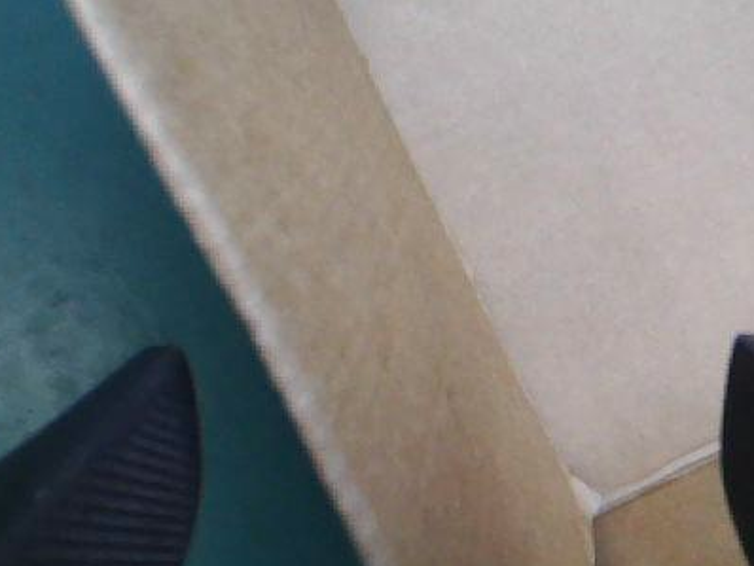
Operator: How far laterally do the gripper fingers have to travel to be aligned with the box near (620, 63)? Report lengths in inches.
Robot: Approximately 1.4 in to the right.
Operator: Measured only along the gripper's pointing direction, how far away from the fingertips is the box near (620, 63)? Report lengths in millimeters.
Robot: 98 mm in the pointing direction.
